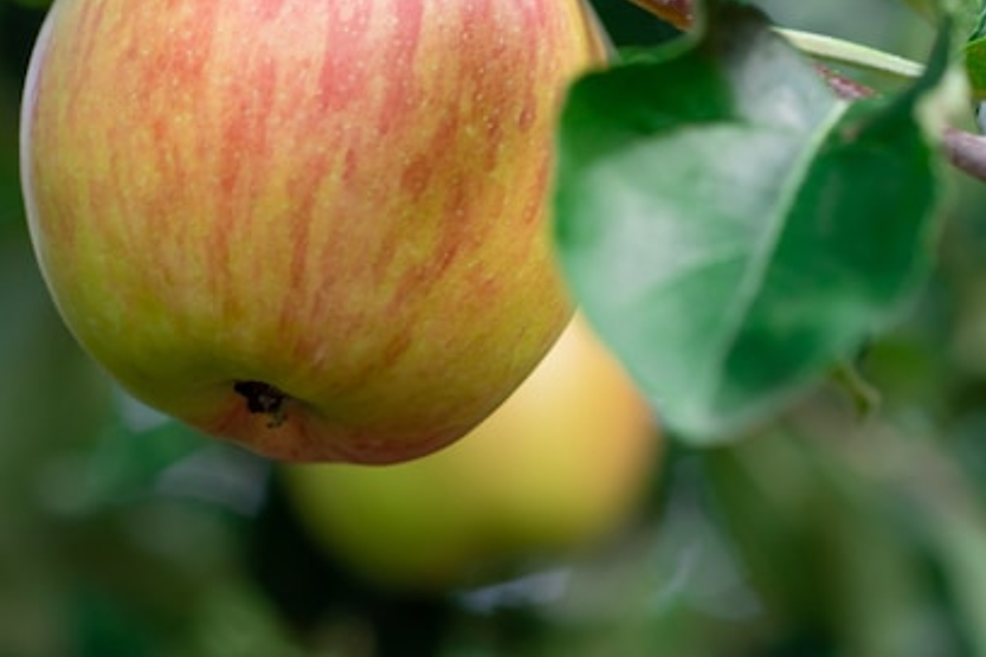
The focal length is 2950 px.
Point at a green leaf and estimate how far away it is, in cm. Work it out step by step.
Location: (740, 218)
Opposite edges: (702, 435), (764, 25)
Apparent size = sqrt((764 - 702)^2 + (435 - 25)^2) = 415 px
True size: about 4.9 cm
Distance = focal length * true size / apparent size = 2950 * 4.9 / 415 = 34.8 cm
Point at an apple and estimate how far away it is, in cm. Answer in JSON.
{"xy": [303, 160], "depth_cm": 38.4}
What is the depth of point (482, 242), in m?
0.393
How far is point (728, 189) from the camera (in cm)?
35.5
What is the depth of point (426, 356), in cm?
39.7
